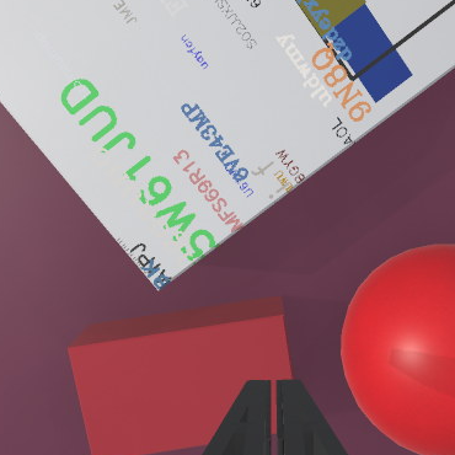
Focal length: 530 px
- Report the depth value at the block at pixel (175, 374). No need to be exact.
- The block at pixel (175, 374) sits about 7 inches away.
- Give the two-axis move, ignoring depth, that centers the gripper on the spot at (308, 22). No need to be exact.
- Shift 0 inches to the right and 3 inches up.
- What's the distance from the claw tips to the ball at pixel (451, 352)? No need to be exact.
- Approximately 2 inches.
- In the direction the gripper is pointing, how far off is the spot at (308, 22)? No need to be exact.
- Close to 2 inches.
